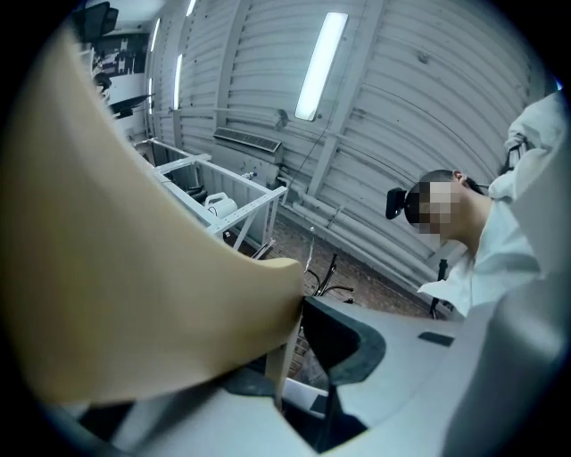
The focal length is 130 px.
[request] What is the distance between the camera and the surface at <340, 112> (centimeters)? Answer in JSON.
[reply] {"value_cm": 101}
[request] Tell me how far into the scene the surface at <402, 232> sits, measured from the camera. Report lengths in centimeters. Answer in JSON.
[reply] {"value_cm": 145}
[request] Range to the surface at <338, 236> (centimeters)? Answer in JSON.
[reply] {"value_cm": 151}
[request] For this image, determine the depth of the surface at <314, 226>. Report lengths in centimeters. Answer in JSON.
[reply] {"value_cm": 182}
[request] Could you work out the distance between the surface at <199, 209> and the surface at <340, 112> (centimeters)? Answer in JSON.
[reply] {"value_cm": 148}
